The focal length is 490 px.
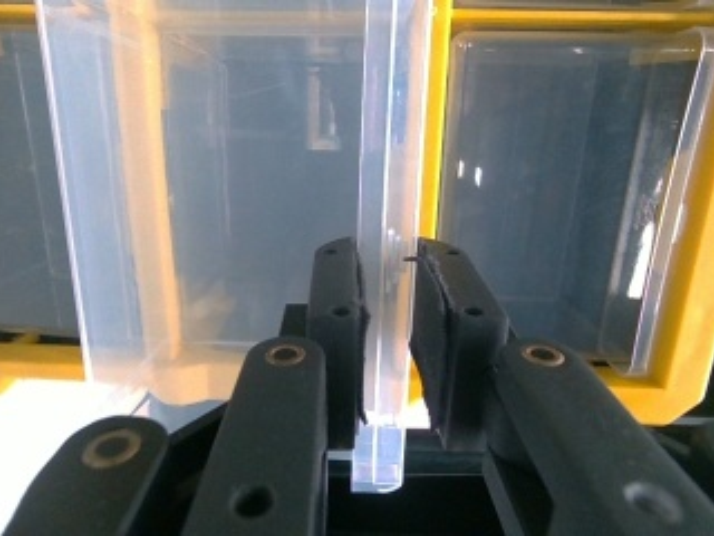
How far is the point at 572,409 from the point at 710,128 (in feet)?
0.449

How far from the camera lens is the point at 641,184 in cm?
17.5

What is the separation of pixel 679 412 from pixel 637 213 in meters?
0.073

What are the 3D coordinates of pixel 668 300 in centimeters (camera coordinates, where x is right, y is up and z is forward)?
(10.7, -1.1, 16.8)

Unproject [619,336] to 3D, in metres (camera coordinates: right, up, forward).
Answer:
(0.099, -0.026, 0.184)

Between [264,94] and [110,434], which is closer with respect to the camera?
[110,434]

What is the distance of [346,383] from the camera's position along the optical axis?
0.080m

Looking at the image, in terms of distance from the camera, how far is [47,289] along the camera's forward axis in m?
0.184

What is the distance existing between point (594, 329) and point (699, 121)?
0.272 ft

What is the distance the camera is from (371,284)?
0.328 ft

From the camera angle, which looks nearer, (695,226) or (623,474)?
(623,474)

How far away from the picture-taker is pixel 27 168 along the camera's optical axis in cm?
17.1

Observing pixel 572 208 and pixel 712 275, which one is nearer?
pixel 712 275

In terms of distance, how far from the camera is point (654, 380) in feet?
0.574

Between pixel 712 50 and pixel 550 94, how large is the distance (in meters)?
0.054

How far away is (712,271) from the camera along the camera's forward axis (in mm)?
161

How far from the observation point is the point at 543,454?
5.9cm

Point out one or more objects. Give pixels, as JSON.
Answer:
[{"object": "clear drawer", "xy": [244, 190]}]
